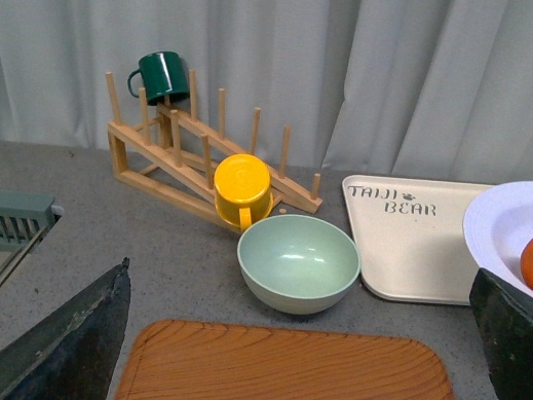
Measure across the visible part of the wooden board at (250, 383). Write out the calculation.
Actual size ≈ 30.6 cm
Opposite edges: (120, 383), (449, 383)
Apparent size = 449 - 120 = 329 px
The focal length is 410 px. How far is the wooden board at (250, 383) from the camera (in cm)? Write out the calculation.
Depth = focal length * actual size / apparent size = 410 * 30.6 / 329 = 38.1 cm
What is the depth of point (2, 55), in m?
0.656
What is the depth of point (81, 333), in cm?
7.6
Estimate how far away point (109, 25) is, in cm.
63.7
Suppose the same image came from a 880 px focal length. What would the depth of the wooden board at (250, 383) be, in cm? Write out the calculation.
Depth = focal length * actual size / apparent size = 880 * 30.6 / 329 = 81.8 cm
